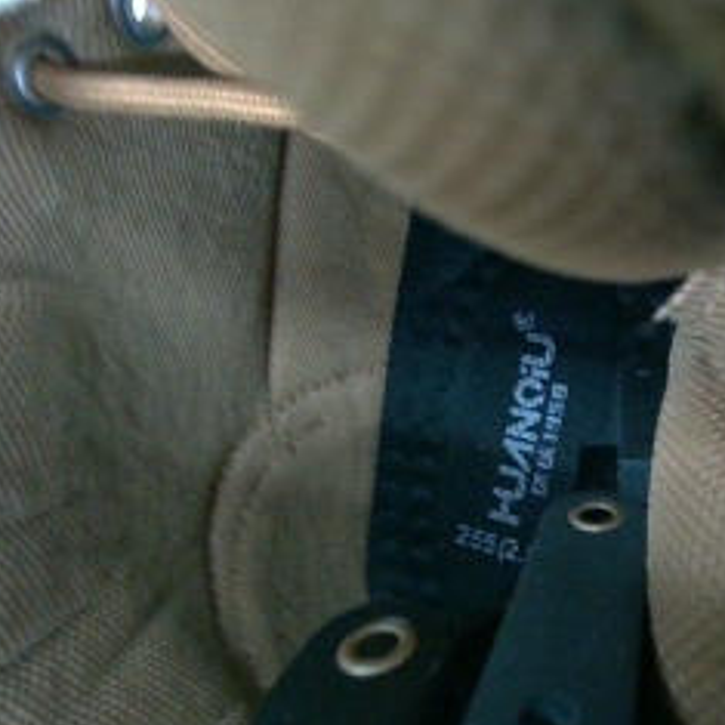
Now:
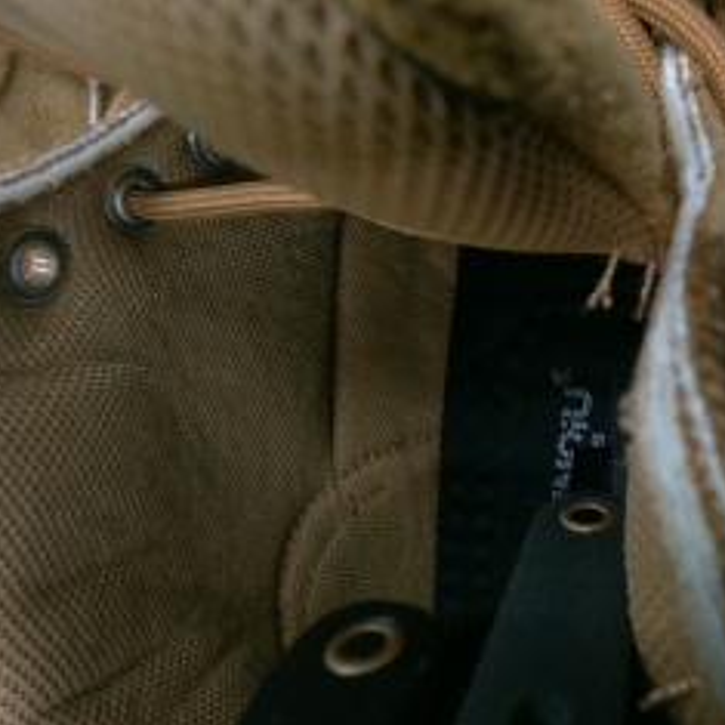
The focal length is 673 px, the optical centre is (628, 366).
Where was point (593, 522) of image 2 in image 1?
on the gripper
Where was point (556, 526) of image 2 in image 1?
on the gripper
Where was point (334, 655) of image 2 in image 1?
on the gripper
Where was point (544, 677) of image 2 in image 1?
on the gripper
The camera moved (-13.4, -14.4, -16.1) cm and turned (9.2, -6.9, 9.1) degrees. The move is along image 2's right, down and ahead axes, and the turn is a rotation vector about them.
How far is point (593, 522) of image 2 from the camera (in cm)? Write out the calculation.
Same point in image 1: it moves with the camera, so can't triangulate
Depth ≈ 8.0 cm
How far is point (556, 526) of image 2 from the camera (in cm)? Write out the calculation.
Same point in image 1: it moves with the camera, so can't triangulate
Depth ≈ 7.8 cm
